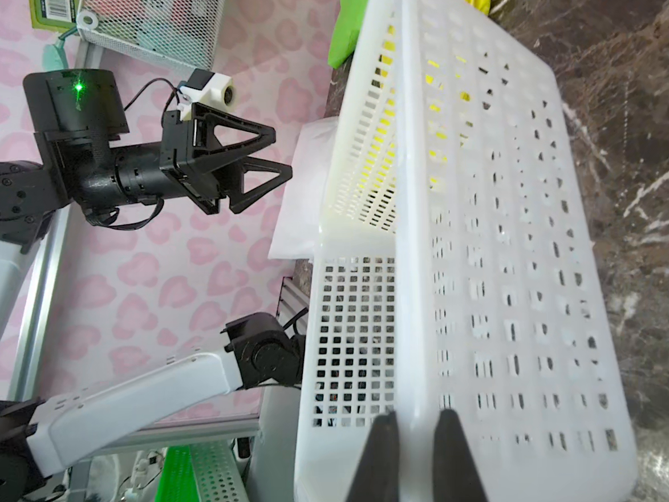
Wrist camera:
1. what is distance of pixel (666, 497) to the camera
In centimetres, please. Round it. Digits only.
20
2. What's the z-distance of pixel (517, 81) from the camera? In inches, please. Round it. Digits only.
7
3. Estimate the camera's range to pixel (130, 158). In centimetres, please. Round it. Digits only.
42
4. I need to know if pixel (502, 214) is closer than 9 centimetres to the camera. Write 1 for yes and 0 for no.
0
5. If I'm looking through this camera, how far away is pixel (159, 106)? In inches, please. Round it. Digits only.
30
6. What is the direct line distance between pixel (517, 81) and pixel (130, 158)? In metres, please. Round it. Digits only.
0.38
